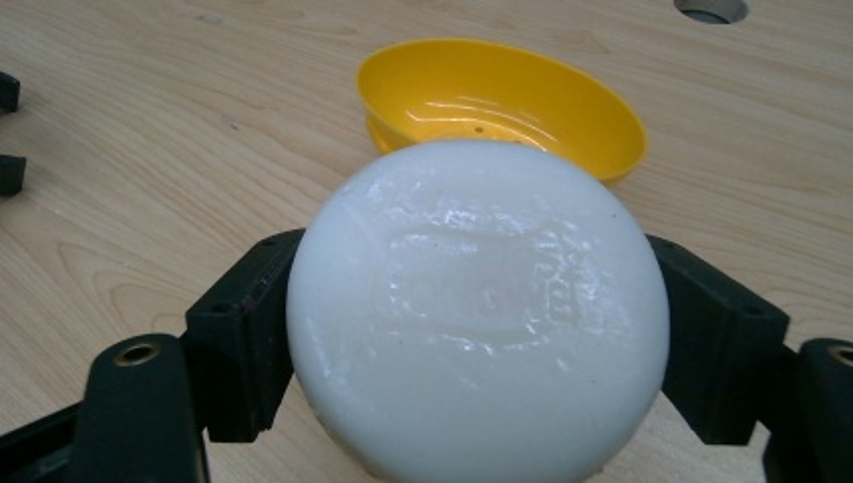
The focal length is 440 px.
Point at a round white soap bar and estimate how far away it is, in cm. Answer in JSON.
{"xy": [477, 316], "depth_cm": 6.8}
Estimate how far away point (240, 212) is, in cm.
22.5
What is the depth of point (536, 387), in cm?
6.4
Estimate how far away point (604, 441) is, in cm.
6.5
